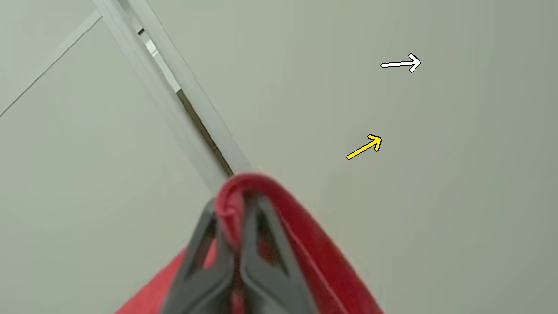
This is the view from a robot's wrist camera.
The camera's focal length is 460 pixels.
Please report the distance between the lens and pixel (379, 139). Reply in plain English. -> Roughly 69.0 centimetres.
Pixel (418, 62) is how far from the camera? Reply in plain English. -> It's 67.5 centimetres away.
